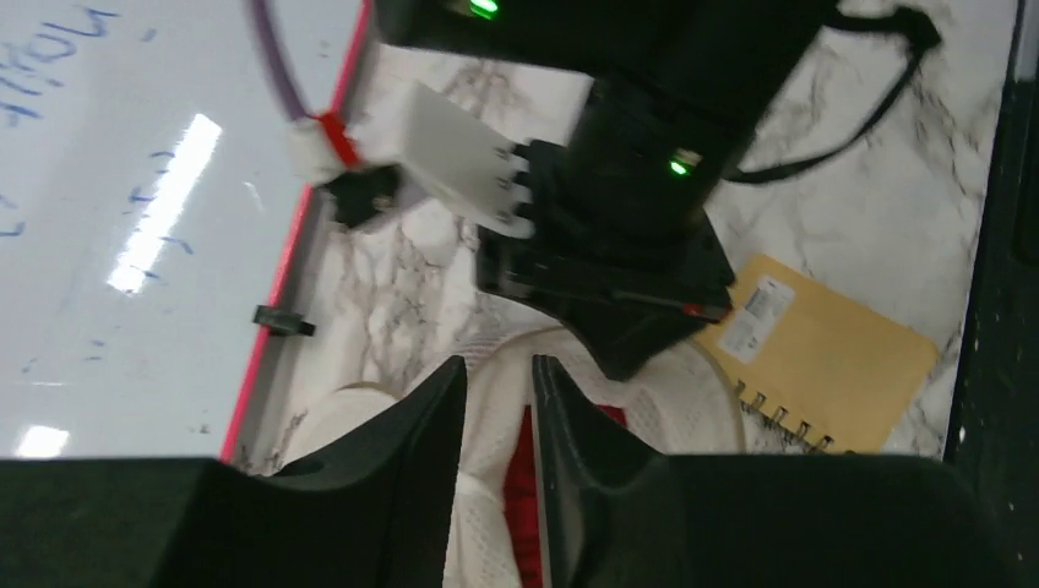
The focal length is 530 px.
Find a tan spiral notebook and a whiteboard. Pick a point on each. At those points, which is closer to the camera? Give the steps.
Tan spiral notebook: at (827, 366), depth ~ 28.2 cm
Whiteboard: at (150, 184), depth ~ 36.6 cm
Depths: 28.2 < 36.6
Closer: tan spiral notebook
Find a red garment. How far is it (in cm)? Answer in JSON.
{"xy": [521, 478], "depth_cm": 28.0}
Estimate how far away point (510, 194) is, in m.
0.193
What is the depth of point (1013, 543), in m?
0.247
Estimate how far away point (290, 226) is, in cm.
38.0
